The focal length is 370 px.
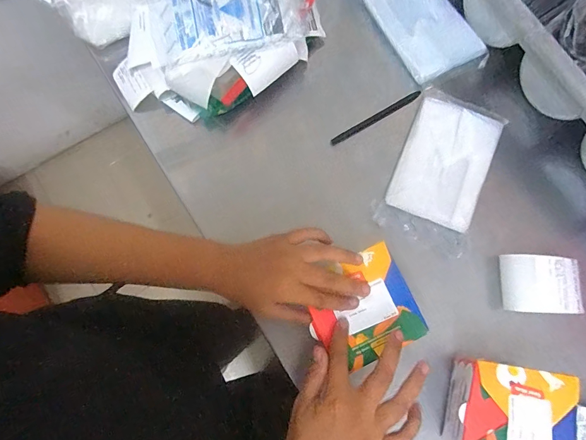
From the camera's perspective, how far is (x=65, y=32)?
35.34 inches

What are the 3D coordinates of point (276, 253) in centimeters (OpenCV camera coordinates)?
(-1.6, 3.3, 36.9)

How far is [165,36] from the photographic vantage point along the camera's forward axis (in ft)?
1.427

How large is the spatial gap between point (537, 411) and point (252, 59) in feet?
1.527

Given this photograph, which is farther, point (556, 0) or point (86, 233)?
point (556, 0)

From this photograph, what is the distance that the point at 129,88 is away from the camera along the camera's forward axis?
48.5cm

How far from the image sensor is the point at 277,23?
0.429m

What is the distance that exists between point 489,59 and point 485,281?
28.7 cm

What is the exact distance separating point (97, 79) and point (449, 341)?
1.096 meters

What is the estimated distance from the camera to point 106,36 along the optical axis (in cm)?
48.6

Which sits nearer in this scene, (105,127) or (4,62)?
(4,62)

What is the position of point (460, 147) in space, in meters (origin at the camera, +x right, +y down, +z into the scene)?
(0.206, -0.089, 0.461)

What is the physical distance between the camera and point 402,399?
12.75 inches

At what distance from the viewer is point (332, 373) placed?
0.335 meters

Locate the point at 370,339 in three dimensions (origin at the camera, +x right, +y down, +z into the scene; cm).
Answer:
(7.7, 11.8, 37.1)

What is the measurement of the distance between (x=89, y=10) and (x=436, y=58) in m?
0.451

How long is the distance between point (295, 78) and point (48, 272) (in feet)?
1.173

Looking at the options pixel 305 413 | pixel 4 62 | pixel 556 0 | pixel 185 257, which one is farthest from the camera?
pixel 4 62

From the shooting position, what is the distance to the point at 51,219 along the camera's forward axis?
336 millimetres

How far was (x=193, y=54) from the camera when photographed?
43.6 centimetres

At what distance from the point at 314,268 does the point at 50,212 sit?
0.811 ft

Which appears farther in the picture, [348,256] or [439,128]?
[439,128]

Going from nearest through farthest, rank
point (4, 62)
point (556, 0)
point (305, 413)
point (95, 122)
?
point (305, 413), point (556, 0), point (4, 62), point (95, 122)
